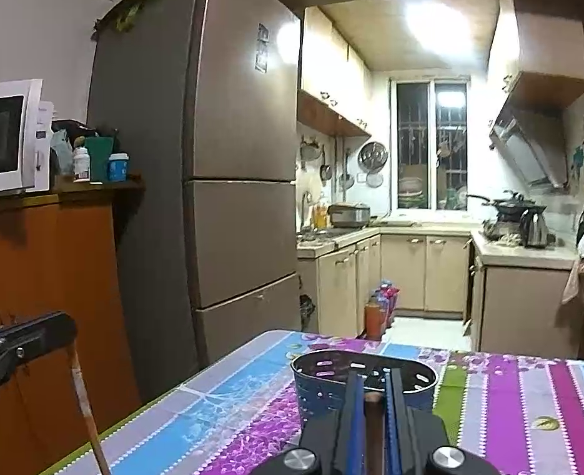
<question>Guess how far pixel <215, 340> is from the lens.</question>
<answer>3.5 feet</answer>
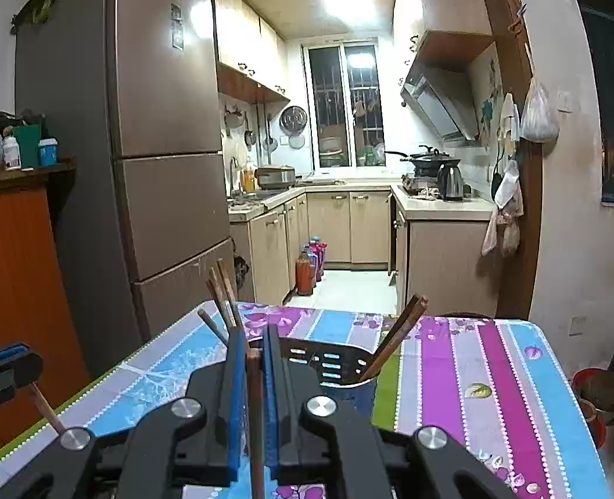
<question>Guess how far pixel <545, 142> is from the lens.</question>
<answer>3.8 feet</answer>
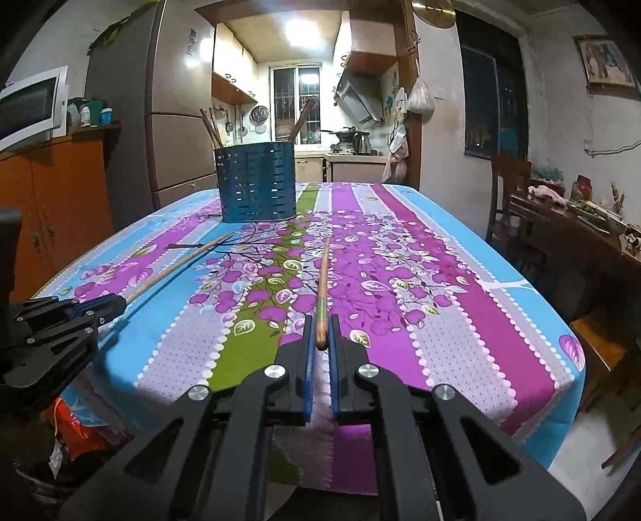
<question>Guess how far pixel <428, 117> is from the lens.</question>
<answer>4.2 feet</answer>
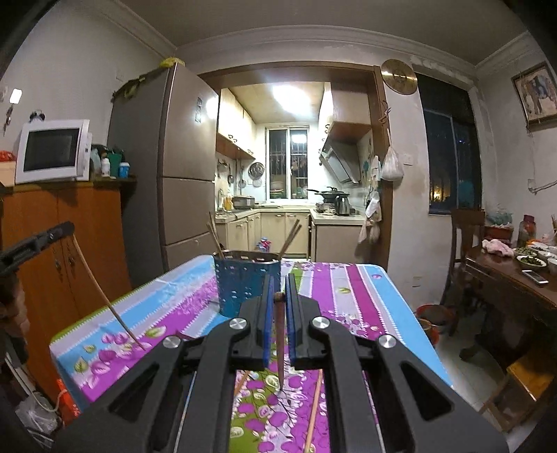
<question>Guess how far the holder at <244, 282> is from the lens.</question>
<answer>1.4 feet</answer>
